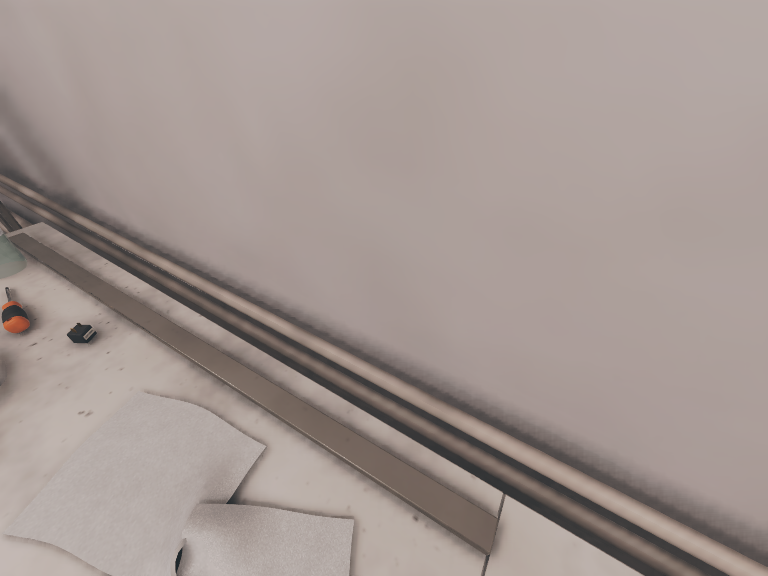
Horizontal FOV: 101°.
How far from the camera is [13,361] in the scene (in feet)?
1.898

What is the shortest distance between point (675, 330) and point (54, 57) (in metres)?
1.069

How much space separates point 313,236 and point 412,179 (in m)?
0.206

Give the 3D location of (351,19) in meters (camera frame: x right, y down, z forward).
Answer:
(-0.030, -0.250, 0.293)

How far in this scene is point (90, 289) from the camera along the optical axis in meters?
0.714

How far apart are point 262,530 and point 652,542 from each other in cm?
56.8

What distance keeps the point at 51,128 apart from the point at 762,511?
4.896 feet

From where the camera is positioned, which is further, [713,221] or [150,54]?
[150,54]

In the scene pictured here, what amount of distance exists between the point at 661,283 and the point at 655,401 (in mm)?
153

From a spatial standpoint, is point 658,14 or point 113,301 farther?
point 113,301

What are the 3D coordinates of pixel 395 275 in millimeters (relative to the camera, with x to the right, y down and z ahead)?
(16, -18, 448)

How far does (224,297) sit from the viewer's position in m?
0.690

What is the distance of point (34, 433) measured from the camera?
478 mm

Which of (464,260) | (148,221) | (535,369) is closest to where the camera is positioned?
(464,260)

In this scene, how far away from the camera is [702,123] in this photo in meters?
0.214

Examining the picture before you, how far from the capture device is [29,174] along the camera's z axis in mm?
1131

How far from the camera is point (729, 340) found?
277 mm

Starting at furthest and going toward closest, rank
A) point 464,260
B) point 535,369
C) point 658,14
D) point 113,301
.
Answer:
point 113,301, point 535,369, point 464,260, point 658,14

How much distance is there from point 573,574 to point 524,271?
13.90 inches

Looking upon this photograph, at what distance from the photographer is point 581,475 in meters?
0.420

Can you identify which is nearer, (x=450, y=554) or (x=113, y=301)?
(x=450, y=554)

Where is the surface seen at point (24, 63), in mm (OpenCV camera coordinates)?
(-776, -485, 681)

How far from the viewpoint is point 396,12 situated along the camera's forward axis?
0.891 feet
